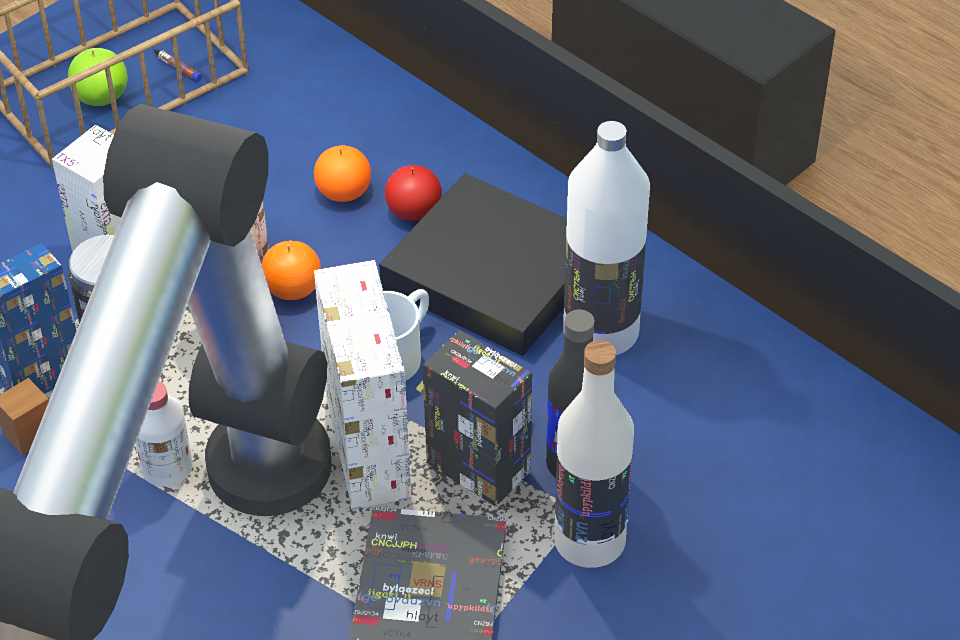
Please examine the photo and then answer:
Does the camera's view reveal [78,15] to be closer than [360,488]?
No

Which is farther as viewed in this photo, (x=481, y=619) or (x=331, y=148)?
(x=331, y=148)

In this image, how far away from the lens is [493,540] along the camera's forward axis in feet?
7.16

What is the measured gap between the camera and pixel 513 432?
217.2 centimetres

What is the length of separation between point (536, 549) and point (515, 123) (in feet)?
2.23

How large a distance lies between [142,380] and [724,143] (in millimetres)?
1838

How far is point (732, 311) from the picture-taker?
241.8cm

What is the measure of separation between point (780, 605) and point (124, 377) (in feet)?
2.56

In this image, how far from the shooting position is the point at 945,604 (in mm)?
2143

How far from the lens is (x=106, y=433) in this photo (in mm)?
1701

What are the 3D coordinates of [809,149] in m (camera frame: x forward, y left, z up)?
(3.514, -0.558, 0.289)

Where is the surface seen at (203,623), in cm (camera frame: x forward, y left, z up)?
(213.3, 28.5, -31.2)

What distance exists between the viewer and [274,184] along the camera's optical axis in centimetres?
256.5

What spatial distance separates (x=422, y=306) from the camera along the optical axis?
93.62 inches

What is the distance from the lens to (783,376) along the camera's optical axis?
235.1cm

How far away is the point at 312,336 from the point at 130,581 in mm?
382
